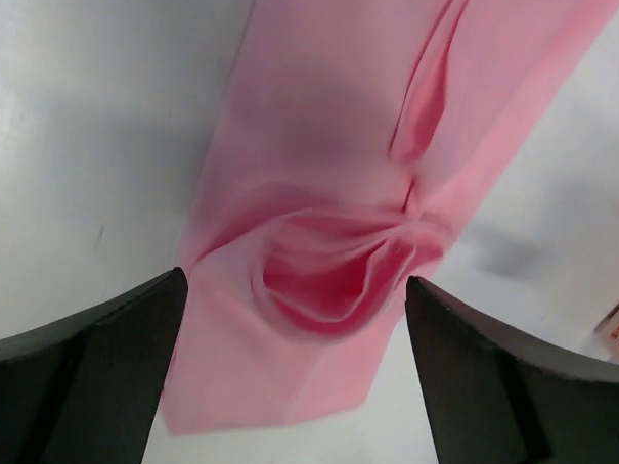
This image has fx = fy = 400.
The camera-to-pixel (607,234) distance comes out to 38.3 cm.
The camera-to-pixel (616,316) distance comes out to 49.2 cm.
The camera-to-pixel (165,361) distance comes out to 13.0 cm.
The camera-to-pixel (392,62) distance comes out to 19.7 cm.
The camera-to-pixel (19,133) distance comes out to 15.1 cm.
